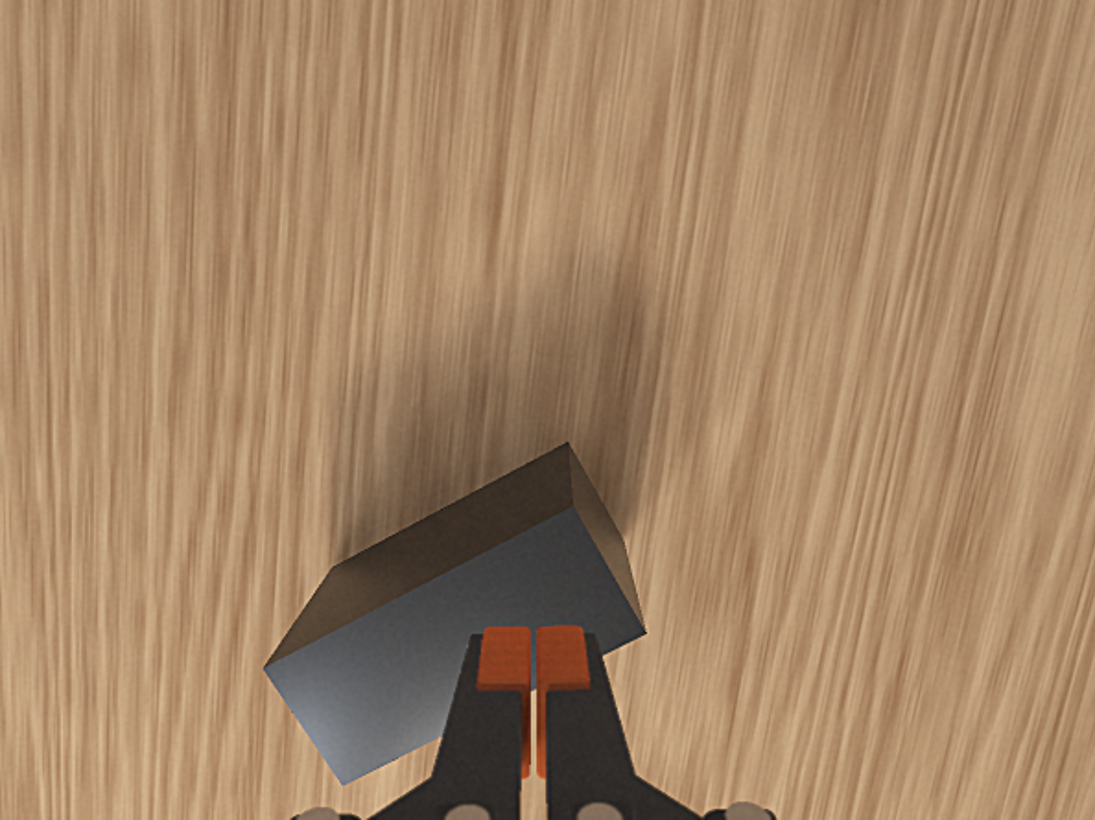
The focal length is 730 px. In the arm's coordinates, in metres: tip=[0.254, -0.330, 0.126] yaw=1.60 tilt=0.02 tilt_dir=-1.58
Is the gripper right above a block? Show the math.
Block: pixel (445, 590)
Spot straight below the gripper: (543, 443)
Gap right in the picture ≈ -0.025 m
Gap up in the picture ≈ -0.023 m
Picture right, in the arm's axes = (cos(yaw), sin(yaw)) = (cos(1.60), sin(1.60)) = (-0.029, 1.000)
Picture up, in the arm's axes = (-sin(yaw), cos(yaw)) = (-1.000, -0.029)
Move = gap right × picture right + gap up × picture up = -0.025 × (-0.029, 1.000) + (-0.023) × (-1.000, -0.029) = (0.024, -0.024) m
New position = tip + move = (0.254, -0.330) + (0.024, -0.024) = (0.278, -0.354) m
Distance to move = √(0.024² + (-0.024)²) = 0.034 m
Lined up (within 0.02 m)? 0.034 ≥ 0.02, so no
